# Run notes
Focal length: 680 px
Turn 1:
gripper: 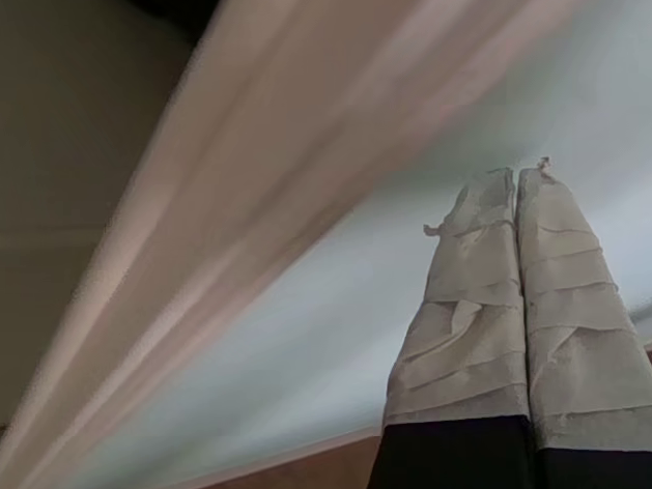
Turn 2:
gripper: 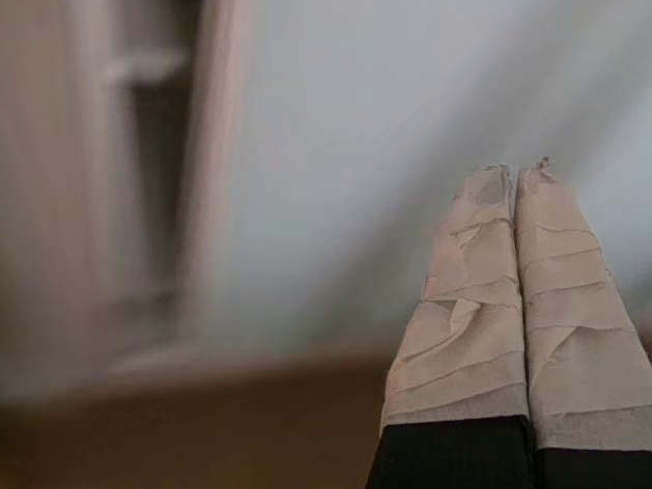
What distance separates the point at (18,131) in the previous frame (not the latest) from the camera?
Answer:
339 mm
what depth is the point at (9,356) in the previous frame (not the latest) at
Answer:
742 mm
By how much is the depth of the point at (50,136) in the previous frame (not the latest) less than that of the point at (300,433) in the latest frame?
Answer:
634 mm
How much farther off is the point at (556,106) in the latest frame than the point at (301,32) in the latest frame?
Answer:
87 mm
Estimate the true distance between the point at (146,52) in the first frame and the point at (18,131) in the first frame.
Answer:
85 mm
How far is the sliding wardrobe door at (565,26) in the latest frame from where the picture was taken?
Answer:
430 mm
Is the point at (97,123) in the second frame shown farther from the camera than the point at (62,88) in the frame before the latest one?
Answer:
Yes
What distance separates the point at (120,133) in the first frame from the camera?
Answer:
361 mm
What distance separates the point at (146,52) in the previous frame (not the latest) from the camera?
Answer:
389 mm
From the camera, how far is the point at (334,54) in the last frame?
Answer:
438 mm
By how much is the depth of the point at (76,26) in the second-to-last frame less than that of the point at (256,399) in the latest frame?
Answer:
614 mm
